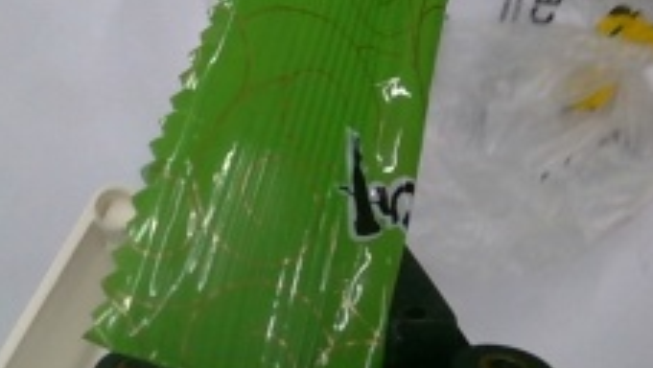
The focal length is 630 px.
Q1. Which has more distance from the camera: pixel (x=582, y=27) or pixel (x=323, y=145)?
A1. pixel (x=582, y=27)

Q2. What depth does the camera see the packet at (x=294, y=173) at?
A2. approx. 0.079 m

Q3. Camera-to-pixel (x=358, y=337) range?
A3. approx. 0.079 m

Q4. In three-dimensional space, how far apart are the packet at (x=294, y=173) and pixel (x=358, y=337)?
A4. approx. 0.022 m

